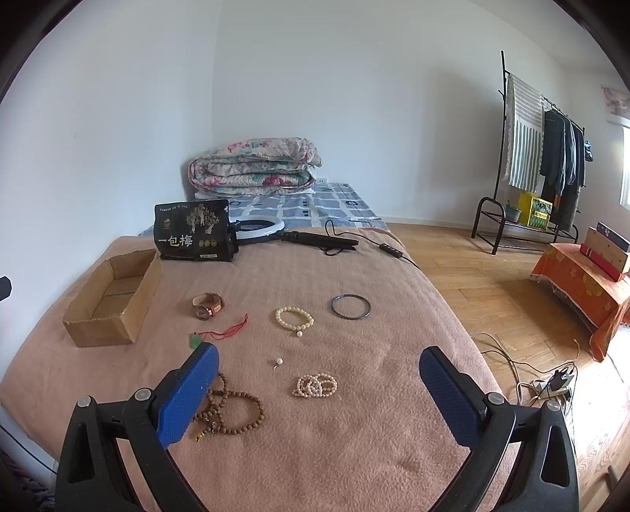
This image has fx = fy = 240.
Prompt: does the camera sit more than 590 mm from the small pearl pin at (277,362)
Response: No

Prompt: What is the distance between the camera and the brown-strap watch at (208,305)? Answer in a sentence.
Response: Its depth is about 416 mm.

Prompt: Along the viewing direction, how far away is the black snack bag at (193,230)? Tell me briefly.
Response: Maybe 550 mm.

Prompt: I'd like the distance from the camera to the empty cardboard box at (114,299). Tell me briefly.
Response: 397 mm or so.

